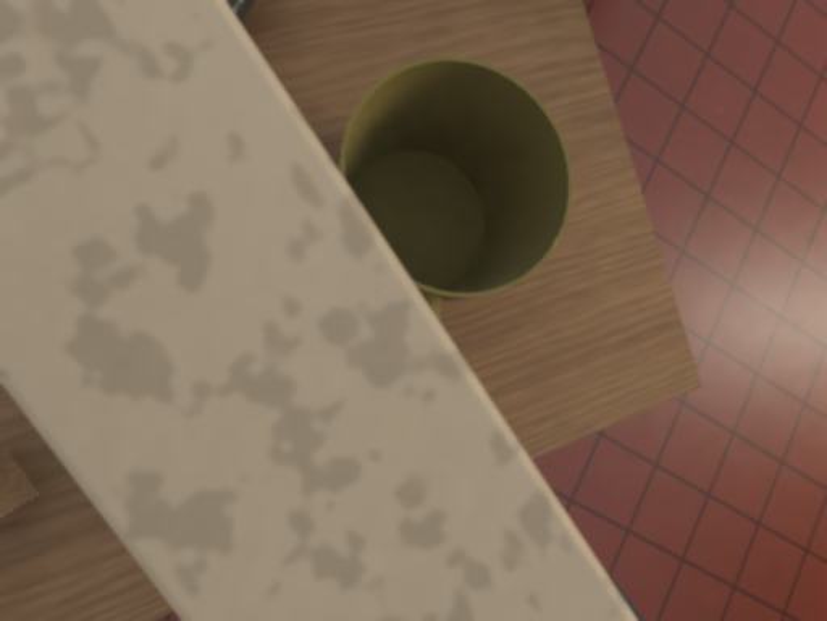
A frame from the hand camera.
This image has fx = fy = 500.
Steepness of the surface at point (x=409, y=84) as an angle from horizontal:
89°
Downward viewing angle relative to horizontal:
77°
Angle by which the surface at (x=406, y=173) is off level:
0°
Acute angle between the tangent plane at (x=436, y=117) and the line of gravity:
6°
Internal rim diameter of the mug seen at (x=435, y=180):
2.7 inches
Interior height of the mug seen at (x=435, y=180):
2.3 inches
